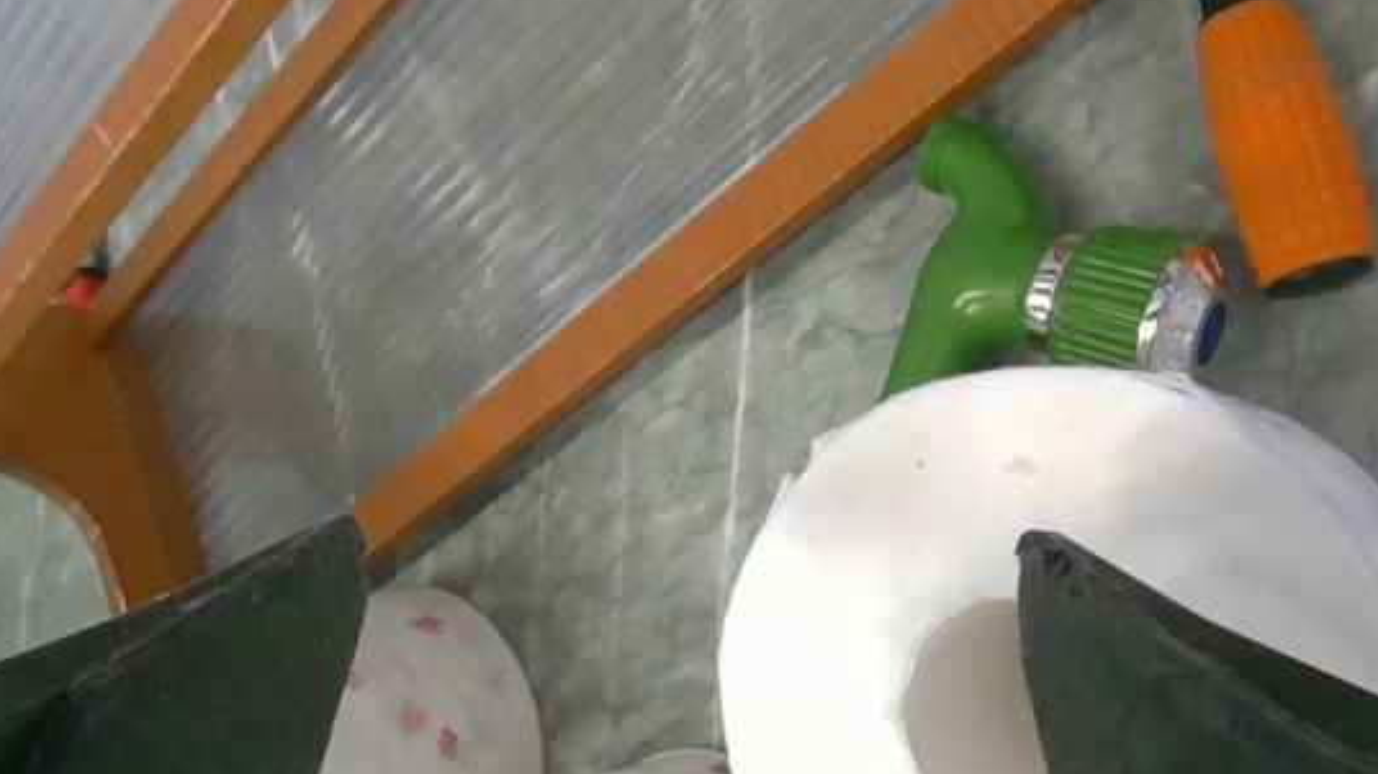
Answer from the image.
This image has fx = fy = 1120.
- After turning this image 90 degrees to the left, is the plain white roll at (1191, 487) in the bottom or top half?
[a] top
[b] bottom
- [a]
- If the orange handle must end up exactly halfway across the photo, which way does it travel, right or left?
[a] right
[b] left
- [b]
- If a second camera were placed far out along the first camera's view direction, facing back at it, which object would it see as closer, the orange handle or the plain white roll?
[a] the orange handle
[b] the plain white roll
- [a]
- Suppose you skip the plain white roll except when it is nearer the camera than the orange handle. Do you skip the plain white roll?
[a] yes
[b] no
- [b]
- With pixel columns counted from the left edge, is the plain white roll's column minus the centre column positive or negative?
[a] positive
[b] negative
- [a]
